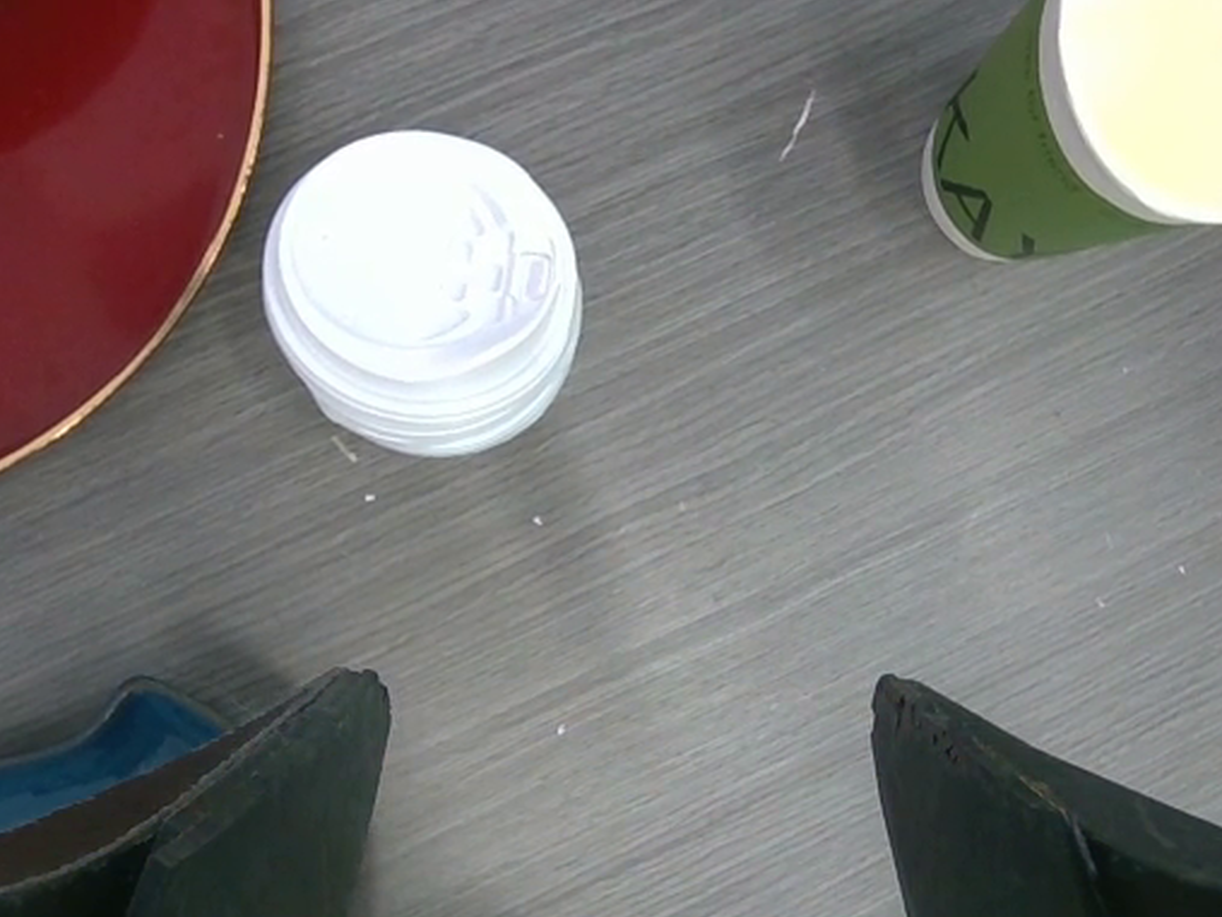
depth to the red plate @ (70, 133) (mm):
288
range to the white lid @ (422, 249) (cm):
26.6
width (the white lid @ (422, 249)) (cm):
7.5
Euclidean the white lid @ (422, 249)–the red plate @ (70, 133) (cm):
12.4
